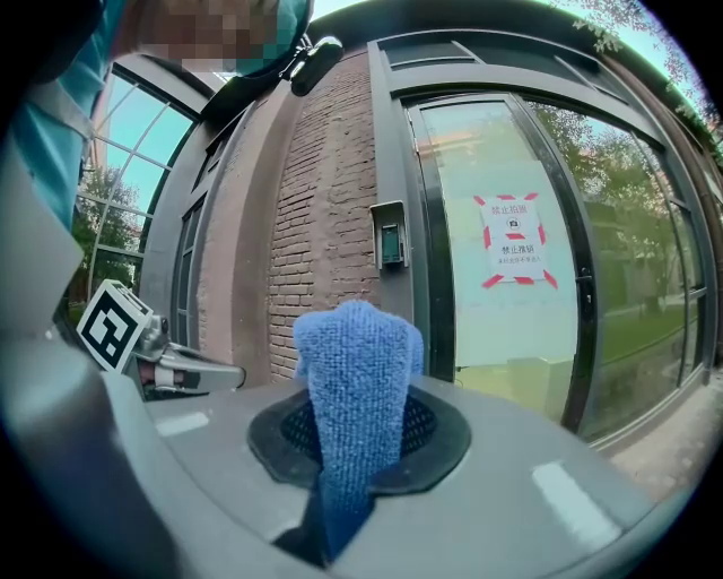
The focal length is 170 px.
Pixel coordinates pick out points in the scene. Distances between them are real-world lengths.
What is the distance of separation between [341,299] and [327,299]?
3.51 inches

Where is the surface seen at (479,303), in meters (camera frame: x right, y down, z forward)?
(0.522, 0.080, 0.681)

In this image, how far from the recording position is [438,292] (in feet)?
2.471

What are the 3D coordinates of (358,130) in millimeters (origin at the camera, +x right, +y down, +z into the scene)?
(-33, -1114, 978)

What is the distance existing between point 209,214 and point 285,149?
0.914m

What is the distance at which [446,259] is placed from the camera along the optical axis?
75.5cm

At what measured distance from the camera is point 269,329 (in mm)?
1039

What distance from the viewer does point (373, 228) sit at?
68.5 centimetres

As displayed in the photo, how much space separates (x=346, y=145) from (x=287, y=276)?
0.988 meters

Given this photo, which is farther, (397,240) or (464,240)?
(464,240)

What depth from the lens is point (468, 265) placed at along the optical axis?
0.717 meters

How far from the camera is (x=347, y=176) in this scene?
94.8 centimetres

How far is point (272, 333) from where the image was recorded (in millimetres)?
1029

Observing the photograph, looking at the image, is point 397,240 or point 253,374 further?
point 253,374

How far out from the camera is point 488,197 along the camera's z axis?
69.1 centimetres

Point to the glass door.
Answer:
(508, 170)

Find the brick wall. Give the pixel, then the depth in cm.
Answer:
[321, 226], 96.7 cm

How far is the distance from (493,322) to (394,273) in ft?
1.649

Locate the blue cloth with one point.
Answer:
(356,362)

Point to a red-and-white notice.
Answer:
(515, 241)

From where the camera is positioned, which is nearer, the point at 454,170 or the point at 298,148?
the point at 454,170

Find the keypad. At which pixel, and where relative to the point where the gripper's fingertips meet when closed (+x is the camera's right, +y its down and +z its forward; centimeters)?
(390, 243), offset (11.3, -21.9, 54.7)
